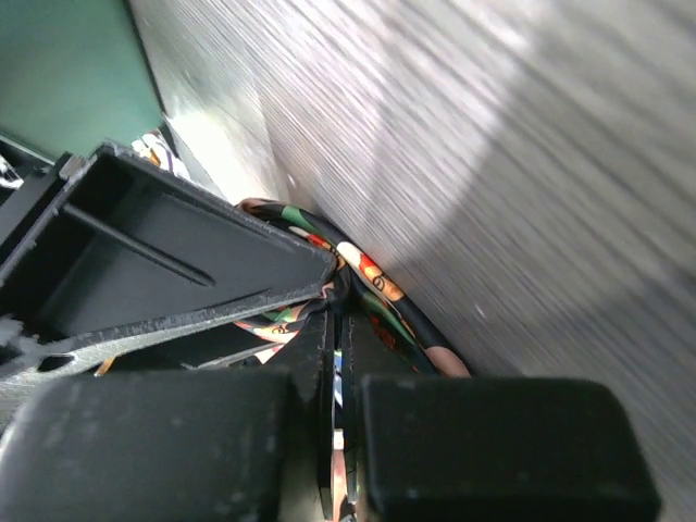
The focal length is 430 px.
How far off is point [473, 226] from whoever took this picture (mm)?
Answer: 66 millimeters
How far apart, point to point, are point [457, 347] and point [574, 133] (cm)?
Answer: 7.3 centimeters
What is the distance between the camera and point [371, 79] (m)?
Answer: 0.065 meters
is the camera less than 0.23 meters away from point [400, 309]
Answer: Yes
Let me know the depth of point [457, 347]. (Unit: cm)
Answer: 10.5 centimeters
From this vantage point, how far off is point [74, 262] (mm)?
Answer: 133 millimeters
